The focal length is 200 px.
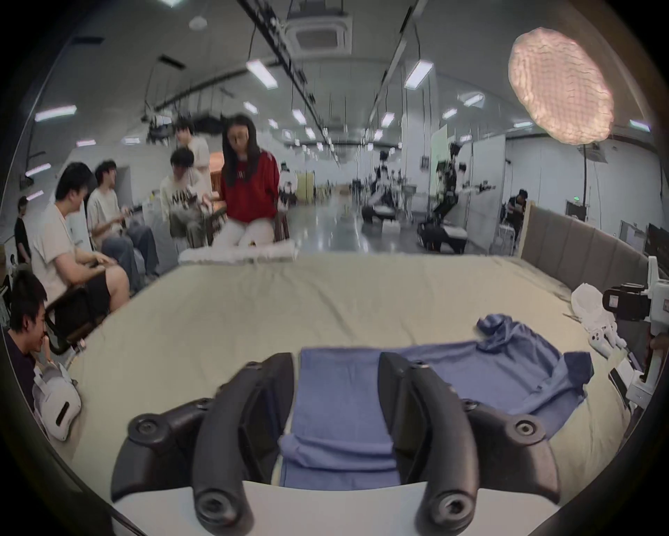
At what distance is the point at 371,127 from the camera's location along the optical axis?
19.383 ft

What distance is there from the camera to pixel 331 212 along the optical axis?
545.3 centimetres

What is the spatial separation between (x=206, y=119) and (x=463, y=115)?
891.6cm

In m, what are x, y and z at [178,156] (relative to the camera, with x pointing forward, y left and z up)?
(1.097, 1.275, 0.911)

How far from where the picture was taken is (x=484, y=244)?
246.3cm

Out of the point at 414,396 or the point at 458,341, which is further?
the point at 458,341

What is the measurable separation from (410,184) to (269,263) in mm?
3888

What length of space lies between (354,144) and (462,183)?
5504mm

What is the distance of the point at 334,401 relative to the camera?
276 mm

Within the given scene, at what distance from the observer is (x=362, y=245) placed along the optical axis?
2762 millimetres

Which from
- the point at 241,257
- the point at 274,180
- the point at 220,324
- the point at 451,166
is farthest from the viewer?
the point at 451,166

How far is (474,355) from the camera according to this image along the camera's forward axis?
13.22 inches

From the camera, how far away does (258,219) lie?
118.9 cm

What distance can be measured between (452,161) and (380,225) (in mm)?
1946

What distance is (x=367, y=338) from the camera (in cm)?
41.5

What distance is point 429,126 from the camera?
4468 mm

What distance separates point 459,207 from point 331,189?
4.797 metres

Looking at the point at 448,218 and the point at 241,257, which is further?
the point at 448,218

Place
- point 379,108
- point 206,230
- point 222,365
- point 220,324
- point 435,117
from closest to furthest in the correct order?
point 222,365
point 220,324
point 206,230
point 435,117
point 379,108

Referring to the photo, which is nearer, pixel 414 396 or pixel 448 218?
pixel 414 396

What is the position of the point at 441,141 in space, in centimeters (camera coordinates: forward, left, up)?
(300.7, -210.7, 251.7)

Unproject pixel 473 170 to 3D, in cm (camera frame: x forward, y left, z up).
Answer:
(255.7, -236.7, 168.0)

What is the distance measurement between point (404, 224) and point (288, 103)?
19.860 ft
